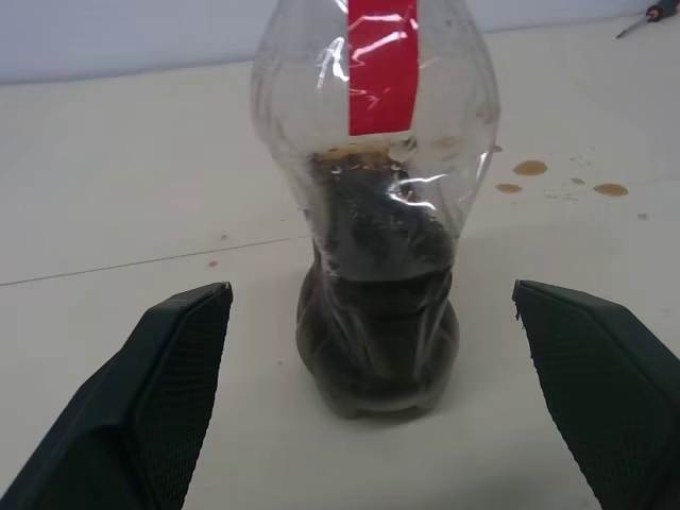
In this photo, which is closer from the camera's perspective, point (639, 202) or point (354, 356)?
point (354, 356)

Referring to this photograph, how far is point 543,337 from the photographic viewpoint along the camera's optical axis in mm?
90

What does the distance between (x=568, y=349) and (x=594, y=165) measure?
0.237 meters

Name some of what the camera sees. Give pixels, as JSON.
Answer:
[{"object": "drink", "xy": [377, 320]}]

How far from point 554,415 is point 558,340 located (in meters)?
0.017

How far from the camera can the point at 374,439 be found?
0.137 m

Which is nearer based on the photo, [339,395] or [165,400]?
[165,400]

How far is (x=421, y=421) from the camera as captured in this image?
0.453ft

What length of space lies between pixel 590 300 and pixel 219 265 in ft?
0.600

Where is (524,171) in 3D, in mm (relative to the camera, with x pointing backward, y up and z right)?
(-267, 56, 119)

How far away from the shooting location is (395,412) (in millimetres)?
142

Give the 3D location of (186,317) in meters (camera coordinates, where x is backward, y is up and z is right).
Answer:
(-0.075, -0.011, -0.027)

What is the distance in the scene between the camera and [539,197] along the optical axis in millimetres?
246

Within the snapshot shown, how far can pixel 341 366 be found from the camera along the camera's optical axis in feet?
0.423

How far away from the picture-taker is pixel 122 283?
8.74 inches

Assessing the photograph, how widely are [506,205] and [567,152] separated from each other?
82mm

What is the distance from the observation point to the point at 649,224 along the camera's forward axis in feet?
0.715

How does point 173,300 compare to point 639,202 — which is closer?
point 173,300
